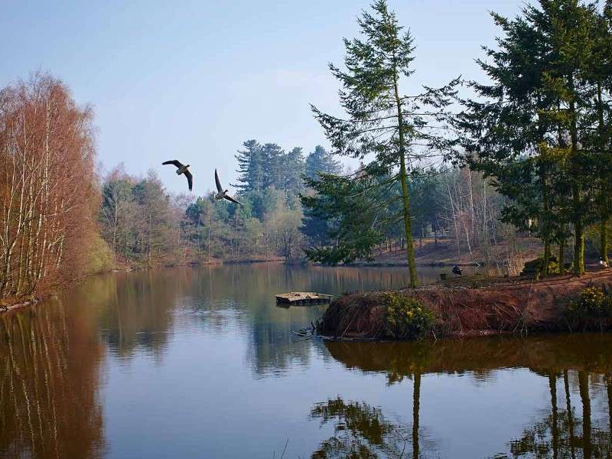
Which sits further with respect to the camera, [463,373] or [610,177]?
[610,177]

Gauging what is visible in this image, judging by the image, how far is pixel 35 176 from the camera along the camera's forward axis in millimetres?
40890

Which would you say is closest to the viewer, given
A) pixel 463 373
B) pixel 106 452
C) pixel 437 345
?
pixel 106 452

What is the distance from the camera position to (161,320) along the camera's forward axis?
33225 millimetres

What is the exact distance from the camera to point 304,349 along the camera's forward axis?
23135 mm

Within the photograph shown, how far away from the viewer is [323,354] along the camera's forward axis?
2217 cm

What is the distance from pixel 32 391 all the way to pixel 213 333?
35.4ft

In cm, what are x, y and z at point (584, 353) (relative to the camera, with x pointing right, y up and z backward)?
(800, -355, -1973)

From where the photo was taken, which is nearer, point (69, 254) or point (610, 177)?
point (610, 177)

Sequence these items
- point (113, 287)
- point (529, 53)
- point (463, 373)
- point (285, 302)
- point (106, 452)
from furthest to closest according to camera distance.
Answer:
point (113, 287) → point (285, 302) → point (529, 53) → point (463, 373) → point (106, 452)

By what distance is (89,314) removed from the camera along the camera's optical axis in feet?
121

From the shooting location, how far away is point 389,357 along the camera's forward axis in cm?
2089

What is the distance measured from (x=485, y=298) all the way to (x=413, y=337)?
9.69 ft

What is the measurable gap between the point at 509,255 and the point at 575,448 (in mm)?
42170

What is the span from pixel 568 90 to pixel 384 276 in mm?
35459

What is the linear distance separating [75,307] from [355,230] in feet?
69.8

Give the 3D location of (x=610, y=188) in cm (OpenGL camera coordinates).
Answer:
(1034, 139, -2328)

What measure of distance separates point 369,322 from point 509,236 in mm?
29476

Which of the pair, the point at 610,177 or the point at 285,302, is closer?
the point at 610,177

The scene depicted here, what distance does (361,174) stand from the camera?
28581 millimetres

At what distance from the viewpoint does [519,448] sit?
38.5 feet

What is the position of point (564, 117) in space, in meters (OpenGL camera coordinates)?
(8.78, 3.81, -23.35)

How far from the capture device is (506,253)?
2429 inches
